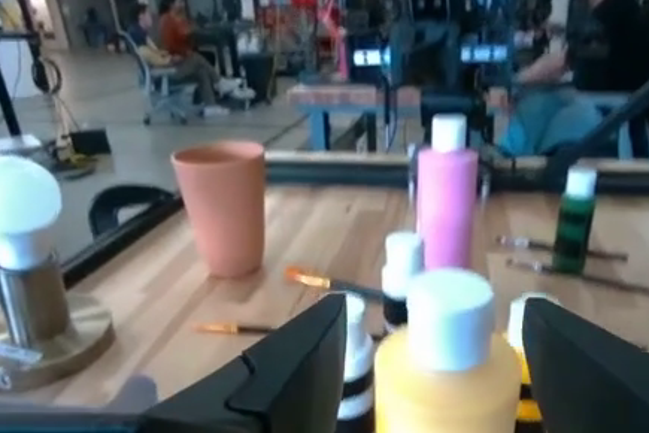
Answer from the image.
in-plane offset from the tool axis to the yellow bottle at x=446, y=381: 0.6 cm right, 3.5 cm down.
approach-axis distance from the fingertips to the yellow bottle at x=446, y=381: 2.8 cm.
